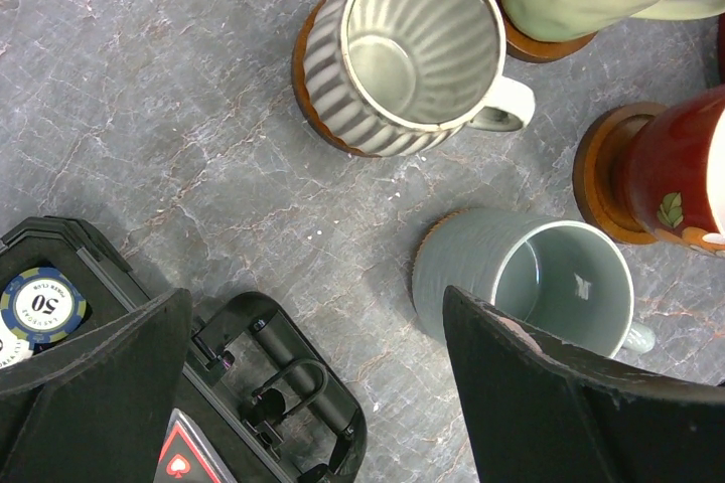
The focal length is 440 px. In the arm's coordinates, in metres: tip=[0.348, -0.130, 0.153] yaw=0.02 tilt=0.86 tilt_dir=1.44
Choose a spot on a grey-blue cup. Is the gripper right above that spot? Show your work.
Grey-blue cup: pixel (535, 262)
Spot straight below the gripper: (280, 264)
Gap right in the picture ≈ 0.183 m
Gap up in the picture ≈ -0.002 m
Picture right, in the arm's axes = (cos(yaw), sin(yaw)) = (cos(0.02), sin(0.02)) = (1.000, 0.020)
Picture up, in the arm's axes = (-sin(yaw), cos(yaw)) = (-0.020, 1.000)
Move = gap right · picture right + gap up · picture up = 0.183 · (1.000, 0.020) + (-0.002) · (-0.020, 1.000) = (0.183, 0.002) m
Goal = tip + move = (0.348, -0.130) + (0.183, 0.002) = (0.531, -0.128) m
Length of the move = √(0.183² + 0.002²) = 0.183 m
Lined up (within 0.02 m)? 0.183 ≥ 0.02, so no
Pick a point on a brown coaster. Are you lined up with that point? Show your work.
Brown coaster: pixel (614, 128)
Spot straight below the gripper: (280, 264)
Gap right in the picture ≈ 0.251 m
Gap up in the picture ≈ 0.097 m
Picture right, in the arm's axes = (cos(yaw), sin(yaw)) = (cos(0.02), sin(0.02)) = (1.000, 0.020)
Picture up, in the arm's axes = (-sin(yaw), cos(yaw)) = (-0.020, 1.000)
Move = gap right · picture right + gap up · picture up = 0.251 · (1.000, 0.020) + 0.097 · (-0.020, 1.000) = (0.249, 0.102) m
Goal = tip + move = (0.348, -0.130) + (0.249, 0.102) = (0.597, -0.028) m
Length of the move = √(0.249² + 0.102²) = 0.269 m
Lined up (within 0.02 m)? 0.269 ≥ 0.02, so no
